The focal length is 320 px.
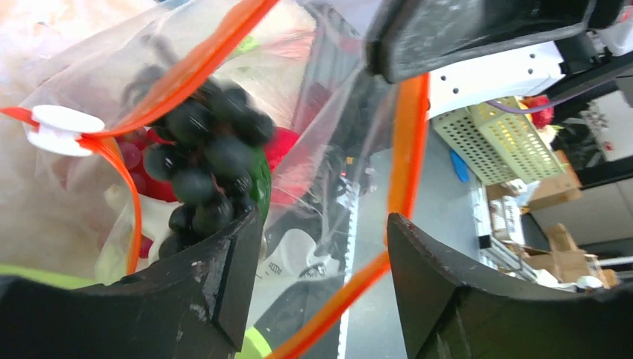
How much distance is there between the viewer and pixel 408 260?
4.37 inches

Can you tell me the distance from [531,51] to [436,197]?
1.053ft

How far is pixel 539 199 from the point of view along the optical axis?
3437mm

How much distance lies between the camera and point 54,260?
0.219 metres

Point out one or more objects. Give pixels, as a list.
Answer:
- zipper strip [407,149]

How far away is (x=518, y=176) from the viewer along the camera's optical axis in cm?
78.0

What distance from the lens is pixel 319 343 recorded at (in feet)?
1.113

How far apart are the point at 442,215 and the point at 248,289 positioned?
57.0 cm

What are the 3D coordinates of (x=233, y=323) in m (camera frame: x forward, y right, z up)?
(0.107, -0.029, -0.048)

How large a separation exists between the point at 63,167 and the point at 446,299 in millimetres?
279

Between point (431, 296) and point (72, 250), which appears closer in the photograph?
point (431, 296)

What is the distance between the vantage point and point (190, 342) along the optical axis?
74 mm

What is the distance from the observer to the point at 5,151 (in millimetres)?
220

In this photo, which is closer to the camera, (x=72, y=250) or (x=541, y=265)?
(x=72, y=250)

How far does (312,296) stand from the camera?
0.348 metres

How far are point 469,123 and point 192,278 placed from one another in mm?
710

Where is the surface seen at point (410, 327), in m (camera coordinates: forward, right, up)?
(0.108, 0.030, -0.049)

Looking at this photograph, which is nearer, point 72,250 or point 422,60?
point 422,60
